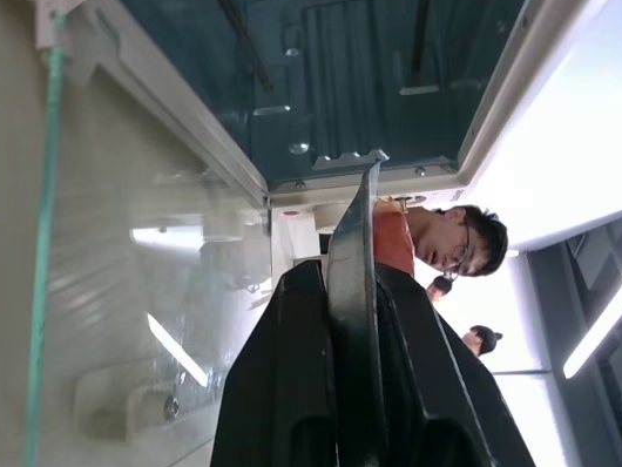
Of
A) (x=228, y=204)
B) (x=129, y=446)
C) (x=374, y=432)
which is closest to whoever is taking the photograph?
(x=374, y=432)

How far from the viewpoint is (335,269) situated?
0.076 meters

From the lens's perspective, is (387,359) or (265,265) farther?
(265,265)

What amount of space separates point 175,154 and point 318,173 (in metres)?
0.169

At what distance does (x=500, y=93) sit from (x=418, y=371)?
23.9 centimetres

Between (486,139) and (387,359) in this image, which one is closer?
(387,359)

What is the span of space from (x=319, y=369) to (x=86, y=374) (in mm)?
131

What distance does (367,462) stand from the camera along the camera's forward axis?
62mm

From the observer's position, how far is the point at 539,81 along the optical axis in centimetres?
22.9

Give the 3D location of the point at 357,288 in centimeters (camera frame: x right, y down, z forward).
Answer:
(0.7, 0.8, 7.1)

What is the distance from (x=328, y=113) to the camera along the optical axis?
0.380 metres

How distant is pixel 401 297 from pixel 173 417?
0.166 metres

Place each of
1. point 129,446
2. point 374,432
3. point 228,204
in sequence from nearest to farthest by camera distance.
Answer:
point 374,432, point 129,446, point 228,204

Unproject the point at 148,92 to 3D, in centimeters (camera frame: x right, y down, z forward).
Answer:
(-7.3, -6.3, 20.5)

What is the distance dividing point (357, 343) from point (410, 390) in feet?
0.034

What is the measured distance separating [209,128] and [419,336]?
8.76 inches

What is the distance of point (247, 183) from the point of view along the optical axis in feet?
1.062

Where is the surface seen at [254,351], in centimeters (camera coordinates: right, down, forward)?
(-0.8, 1.7, 6.6)

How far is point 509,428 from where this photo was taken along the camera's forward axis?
0.059m

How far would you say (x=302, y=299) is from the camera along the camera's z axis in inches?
2.85

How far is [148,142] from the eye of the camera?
0.207m

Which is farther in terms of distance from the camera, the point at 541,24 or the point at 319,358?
the point at 541,24

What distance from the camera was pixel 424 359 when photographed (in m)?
0.062
